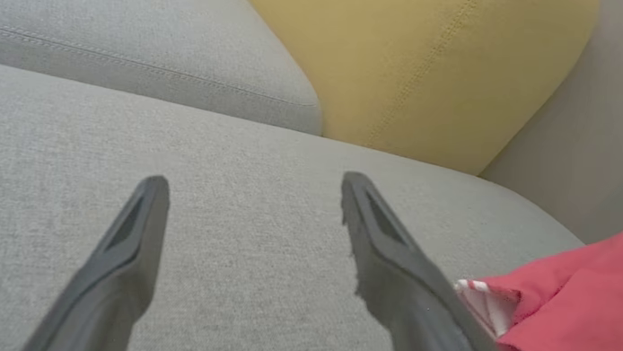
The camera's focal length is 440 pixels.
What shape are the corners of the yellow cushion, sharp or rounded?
The yellow cushion has a rounded corner.
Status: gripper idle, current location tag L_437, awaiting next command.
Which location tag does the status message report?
L_437
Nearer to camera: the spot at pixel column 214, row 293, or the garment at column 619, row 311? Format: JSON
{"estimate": "spot at pixel column 214, row 293"}
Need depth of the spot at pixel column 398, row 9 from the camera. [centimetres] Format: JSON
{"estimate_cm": 64.1}
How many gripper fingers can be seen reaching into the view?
Two gripper fingers are visible.
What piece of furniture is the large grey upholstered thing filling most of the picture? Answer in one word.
Sofa
